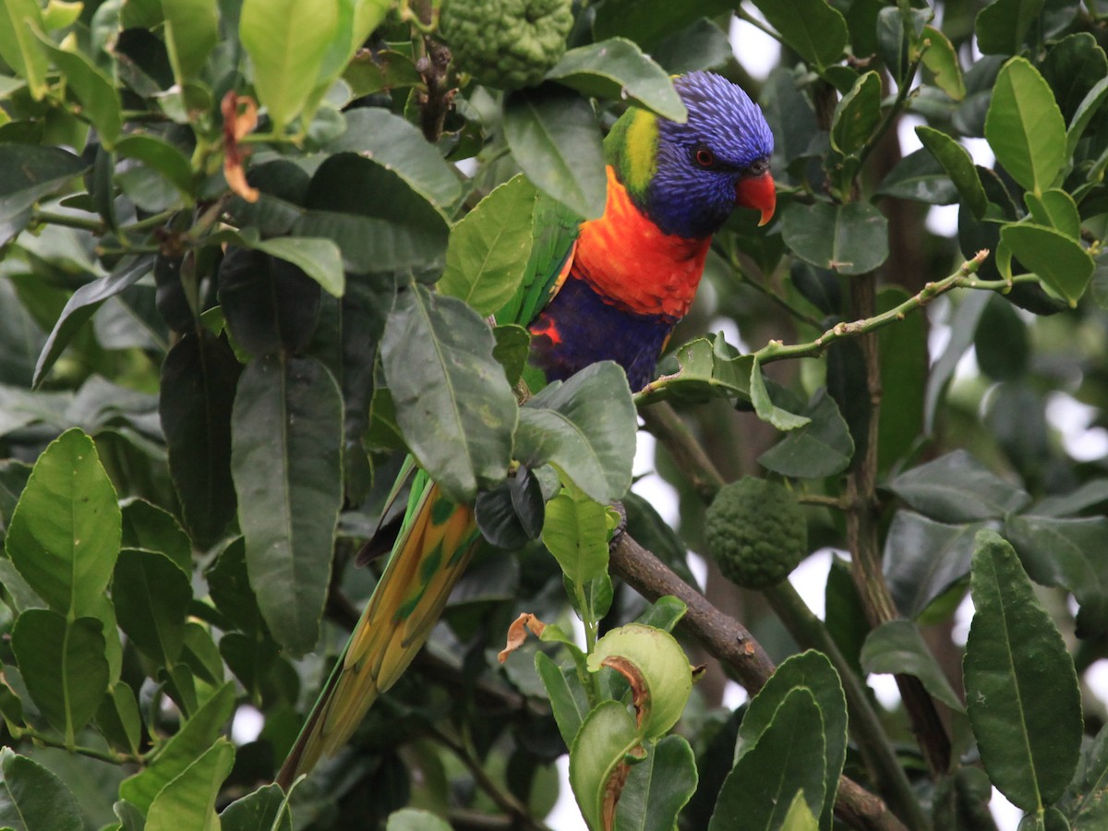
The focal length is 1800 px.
the bumpy green fruit seen at (755, 532) physical width: 0.04 m.
the bumpy green fruit seen at (755, 532) depth value: 0.58 m.
